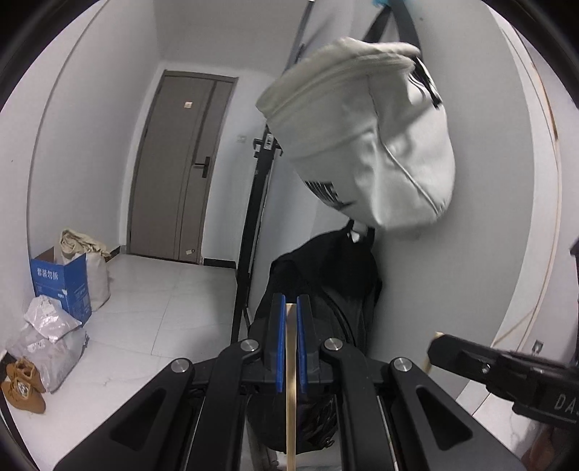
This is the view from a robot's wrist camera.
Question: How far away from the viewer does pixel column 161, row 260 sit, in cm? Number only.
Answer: 202.0

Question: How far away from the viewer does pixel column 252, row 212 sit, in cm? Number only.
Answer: 76.5

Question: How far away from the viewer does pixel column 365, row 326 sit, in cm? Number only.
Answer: 29.3

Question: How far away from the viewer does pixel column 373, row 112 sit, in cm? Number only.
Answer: 17.1

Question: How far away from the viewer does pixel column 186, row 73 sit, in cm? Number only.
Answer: 163.9

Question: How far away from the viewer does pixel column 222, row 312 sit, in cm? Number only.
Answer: 141.5

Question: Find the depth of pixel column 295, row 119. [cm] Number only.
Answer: 19.5

